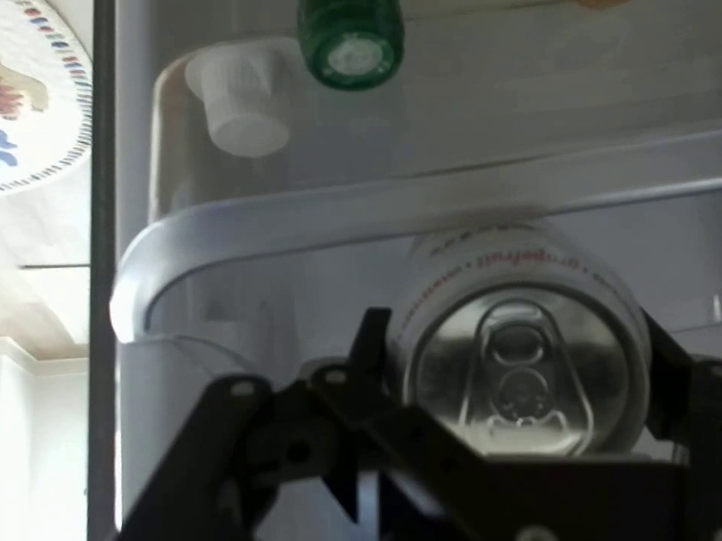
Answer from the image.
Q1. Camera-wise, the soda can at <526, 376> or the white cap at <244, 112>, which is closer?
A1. The soda can, by the look of it.

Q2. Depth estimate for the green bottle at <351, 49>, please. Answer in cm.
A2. Maybe 17.1 cm.

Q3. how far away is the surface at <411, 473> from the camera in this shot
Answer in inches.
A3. 3.3 in from the camera.

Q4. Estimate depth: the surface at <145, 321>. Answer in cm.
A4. Depth: 17.8 cm.

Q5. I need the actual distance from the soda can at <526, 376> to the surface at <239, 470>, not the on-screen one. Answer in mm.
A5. ~69 mm

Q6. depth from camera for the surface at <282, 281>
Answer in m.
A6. 0.272 m or so.

